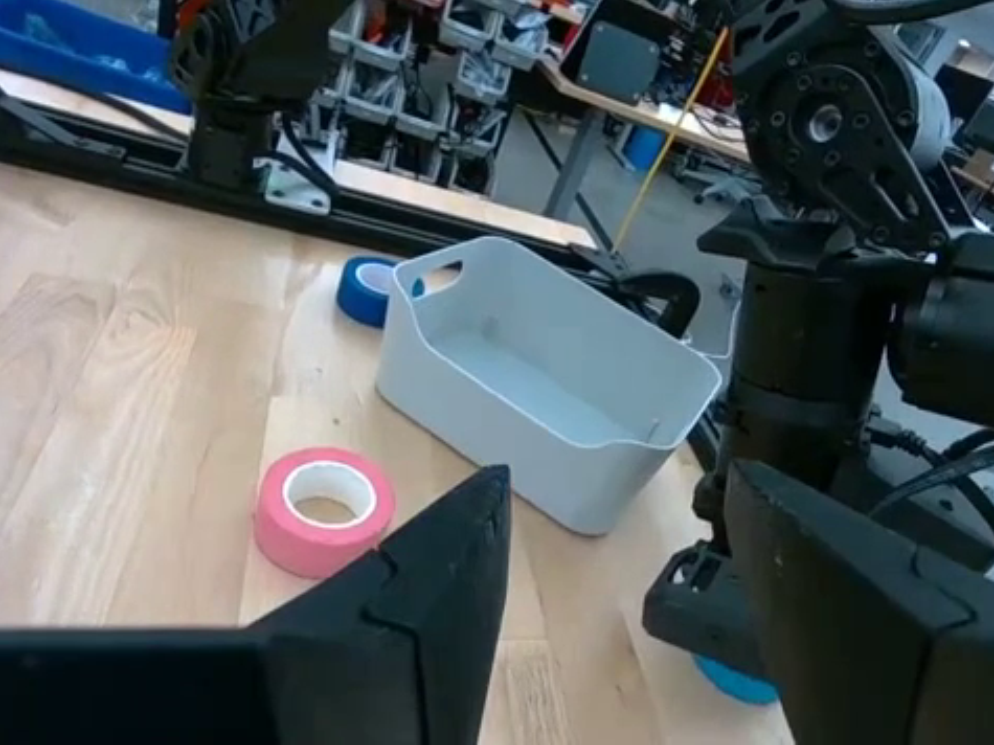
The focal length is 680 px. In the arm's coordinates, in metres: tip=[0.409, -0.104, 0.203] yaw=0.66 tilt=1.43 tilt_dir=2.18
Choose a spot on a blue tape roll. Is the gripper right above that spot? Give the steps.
Blue tape roll: at (365, 283)
Going straight down, the gripper lands: below the picture
Error right in the picture ≈ -0.097 m
Error up in the picture ≈ 0.365 m
Picture right, in the arm's axes = (cos(yaw), sin(yaw)) = (cos(0.66), sin(0.66)) = (0.790, 0.613)
Picture up, in the arm's axes = (-sin(yaw), cos(yaw)) = (-0.613, 0.790)
Move = error right * picture right + error up * picture up = -0.097 * (0.790, 0.613) + 0.365 * (-0.613, 0.790) = (-0.300, 0.229) m
Goal = tip + move = (0.409, -0.104) + (-0.300, 0.229) = (0.109, 0.125) m
Length of the move = sqrt((-0.300)^2 + 0.229^2) = 0.377 m
Lined up (within 0.02 m)? 0.377 >= 0.02, so no
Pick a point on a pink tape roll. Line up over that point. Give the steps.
Pink tape roll: at (308, 545)
Going straight down, the gripper lands: below the picture
Error right in the picture ≈ -0.059 m
Error up in the picture ≈ 0.136 m
Picture right, in the arm's axes = (cos(yaw), sin(yaw)) = (cos(0.66), sin(0.66)) = (0.790, 0.613)
Picture up, in the arm's axes = (-sin(yaw), cos(yaw)) = (-0.613, 0.790)
Move = error right * picture right + error up * picture up = -0.059 * (0.790, 0.613) + 0.136 * (-0.613, 0.790) = (-0.130, 0.071) m
Goal = tip + move = (0.409, -0.104) + (-0.130, 0.071) = (0.279, -0.033) m
Length of the move = sqrt((-0.130)^2 + 0.071^2) = 0.148 m
Lined up before the move (within 0.02 m)? 0.148 >= 0.02, so no
